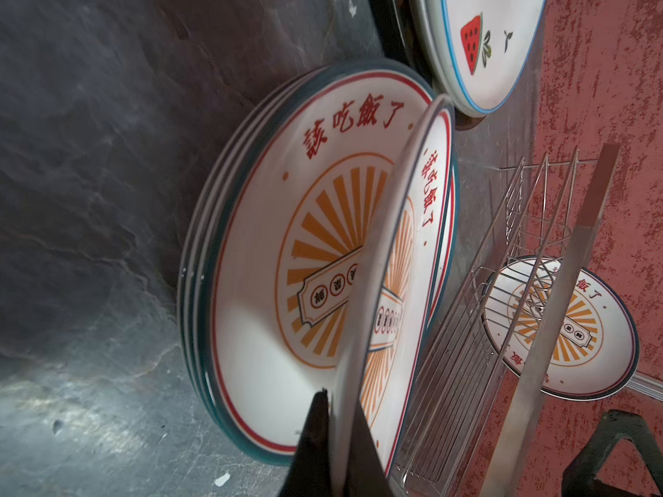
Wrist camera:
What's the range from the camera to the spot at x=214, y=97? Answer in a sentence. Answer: The spot at x=214, y=97 appears at a camera distance of 0.111 metres.
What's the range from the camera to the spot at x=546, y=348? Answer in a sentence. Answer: The spot at x=546, y=348 appears at a camera distance of 0.207 metres.
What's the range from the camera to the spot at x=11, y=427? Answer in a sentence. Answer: The spot at x=11, y=427 appears at a camera distance of 0.091 metres.
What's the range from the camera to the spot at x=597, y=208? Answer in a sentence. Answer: The spot at x=597, y=208 appears at a camera distance of 0.254 metres.
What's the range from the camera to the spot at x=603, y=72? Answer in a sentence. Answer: The spot at x=603, y=72 appears at a camera distance of 0.398 metres.
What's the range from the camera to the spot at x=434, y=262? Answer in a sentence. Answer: The spot at x=434, y=262 appears at a camera distance of 0.215 metres.
